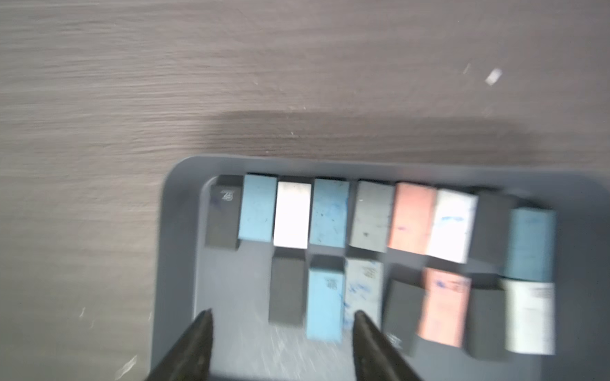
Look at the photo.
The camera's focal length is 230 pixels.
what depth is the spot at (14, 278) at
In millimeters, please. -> 177 millimeters
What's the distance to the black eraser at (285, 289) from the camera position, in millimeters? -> 170 millimeters
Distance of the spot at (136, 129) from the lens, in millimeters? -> 180 millimeters
